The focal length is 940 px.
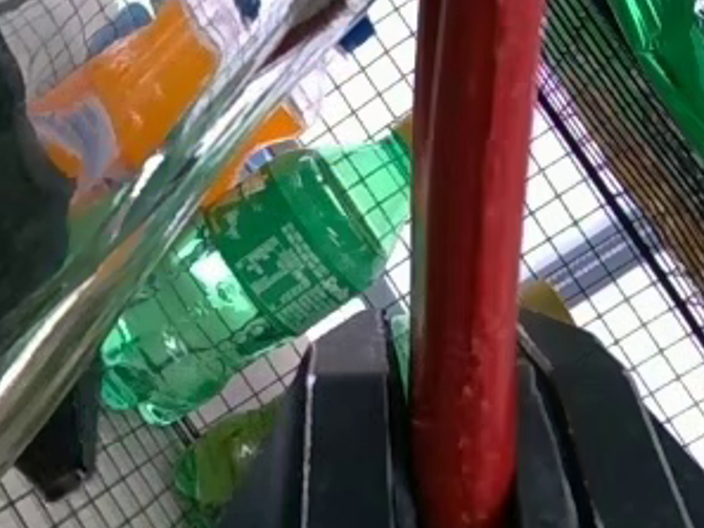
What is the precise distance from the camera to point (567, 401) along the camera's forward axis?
7.6cm

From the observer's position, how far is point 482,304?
0.203ft

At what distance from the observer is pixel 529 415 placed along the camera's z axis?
0.073 m

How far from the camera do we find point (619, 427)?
7.3 centimetres

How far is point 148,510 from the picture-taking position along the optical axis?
314mm

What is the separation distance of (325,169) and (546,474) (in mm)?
267

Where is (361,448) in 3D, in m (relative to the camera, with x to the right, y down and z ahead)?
(0.001, 0.014, 0.071)

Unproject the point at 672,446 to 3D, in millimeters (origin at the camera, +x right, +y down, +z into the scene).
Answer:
(25, 14, 72)

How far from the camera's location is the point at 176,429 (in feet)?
1.189

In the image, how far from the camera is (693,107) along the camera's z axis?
0.182 metres

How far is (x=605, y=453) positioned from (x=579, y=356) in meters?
0.012

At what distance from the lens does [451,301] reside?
6.2cm

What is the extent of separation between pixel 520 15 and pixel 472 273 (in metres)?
0.017

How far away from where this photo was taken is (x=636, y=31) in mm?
184

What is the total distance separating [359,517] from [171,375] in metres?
0.274

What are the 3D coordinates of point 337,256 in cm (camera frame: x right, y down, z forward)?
(-0.5, -0.2, 31.8)
